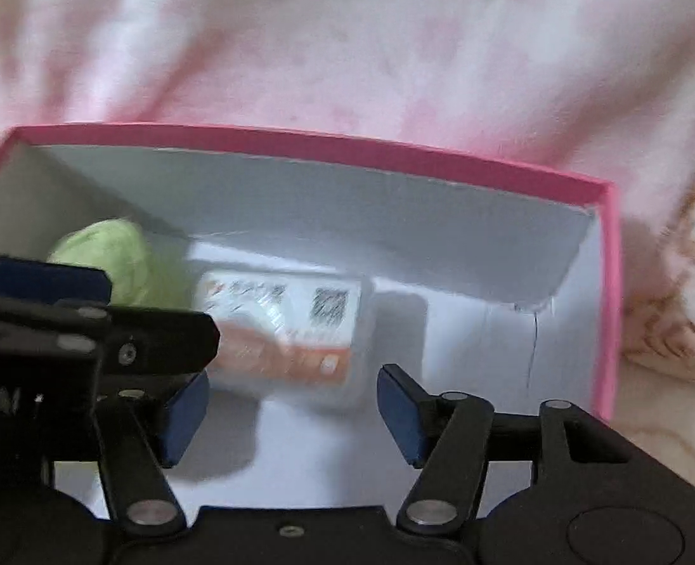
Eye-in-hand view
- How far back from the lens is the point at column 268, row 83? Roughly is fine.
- 19 cm
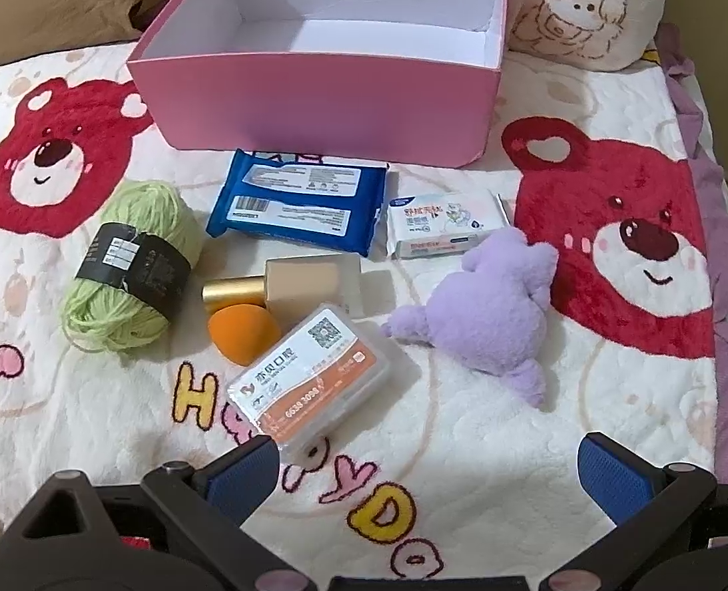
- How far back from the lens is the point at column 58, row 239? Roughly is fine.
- 38 cm
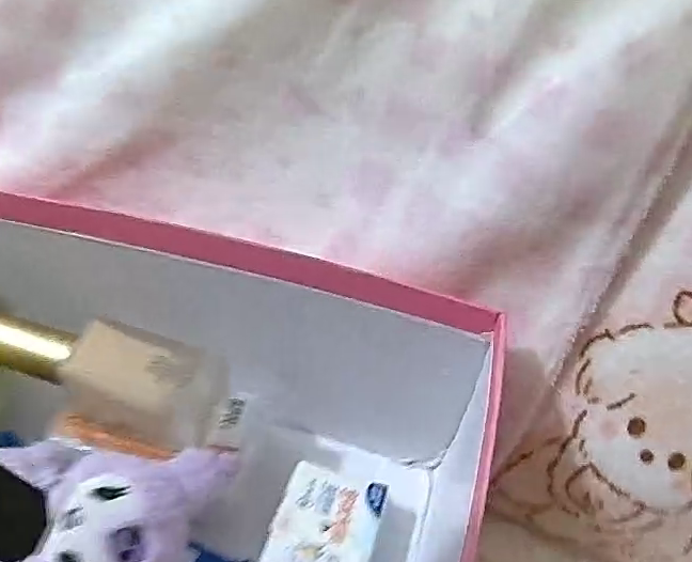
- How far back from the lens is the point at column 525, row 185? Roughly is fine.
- 31 cm
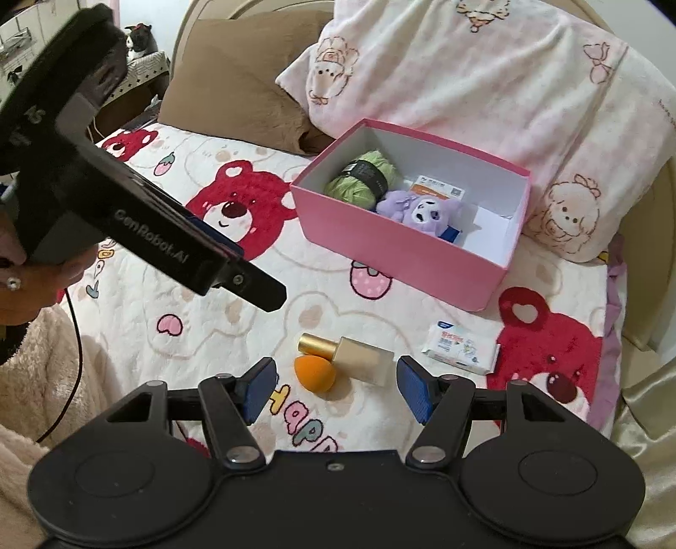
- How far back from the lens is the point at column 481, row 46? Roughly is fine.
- 32 cm
